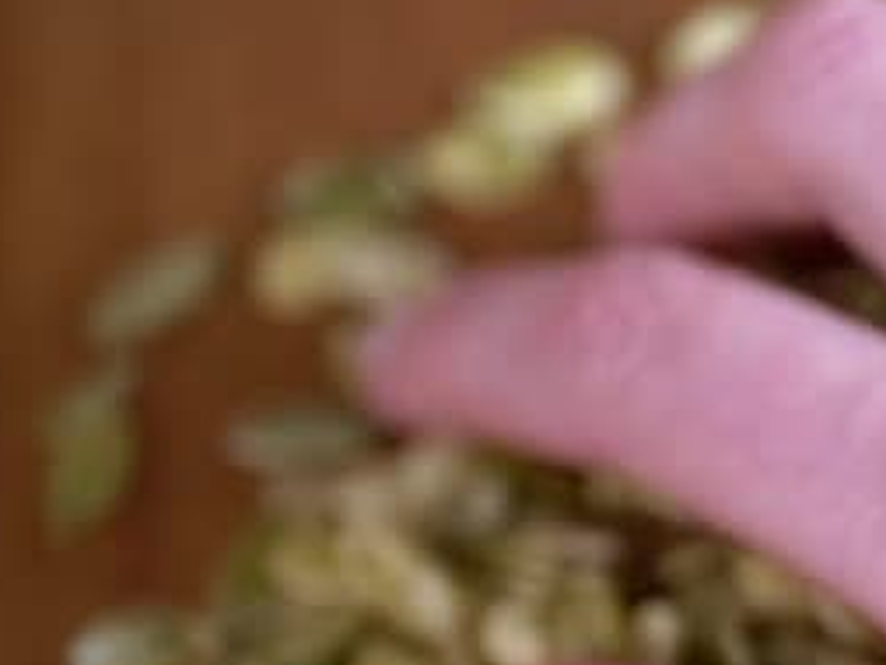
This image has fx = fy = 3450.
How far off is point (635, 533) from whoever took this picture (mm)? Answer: 275mm.
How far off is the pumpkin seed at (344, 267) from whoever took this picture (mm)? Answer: 297mm.
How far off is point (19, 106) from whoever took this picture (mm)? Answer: 310mm.
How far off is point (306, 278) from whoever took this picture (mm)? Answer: 297mm.
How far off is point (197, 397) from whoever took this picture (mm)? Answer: 293mm.
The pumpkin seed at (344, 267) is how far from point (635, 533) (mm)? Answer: 41mm.
